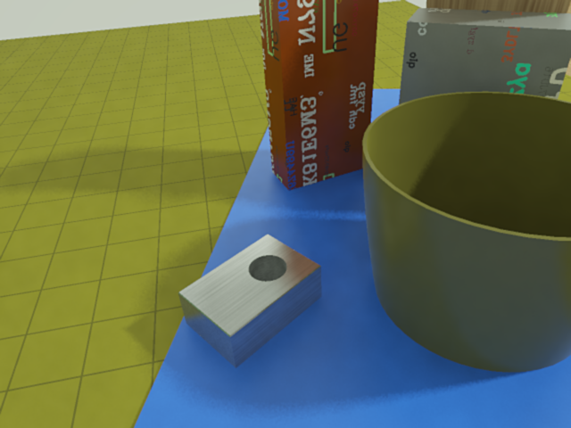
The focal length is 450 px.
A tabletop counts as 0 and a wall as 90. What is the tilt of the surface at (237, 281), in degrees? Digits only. 0
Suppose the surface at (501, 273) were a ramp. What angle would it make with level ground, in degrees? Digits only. 85
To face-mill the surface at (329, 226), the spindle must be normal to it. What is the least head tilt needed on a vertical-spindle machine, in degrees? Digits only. 0
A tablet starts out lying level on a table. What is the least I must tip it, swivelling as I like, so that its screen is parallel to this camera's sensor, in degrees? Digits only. 54
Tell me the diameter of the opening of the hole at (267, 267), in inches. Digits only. 0.9
